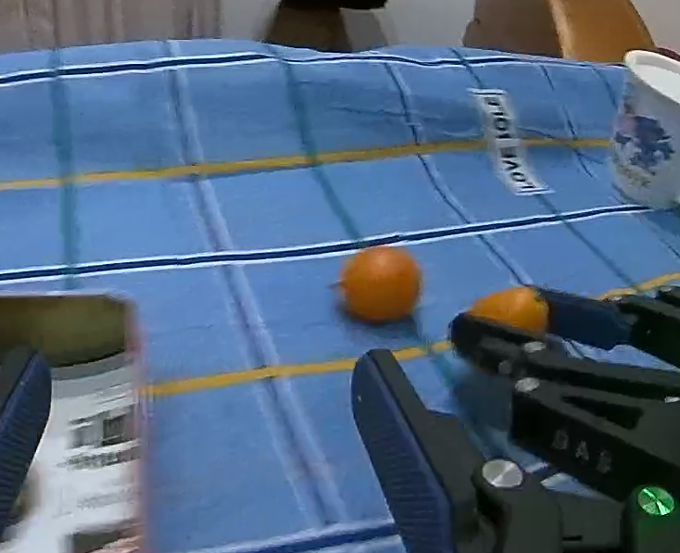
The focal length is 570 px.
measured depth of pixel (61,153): 31.6 centimetres.
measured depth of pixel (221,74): 35.2 centimetres.
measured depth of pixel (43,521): 16.4 centimetres.
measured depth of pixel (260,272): 28.7 centimetres.
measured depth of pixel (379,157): 37.8 centimetres.
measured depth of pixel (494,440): 22.7 centimetres.
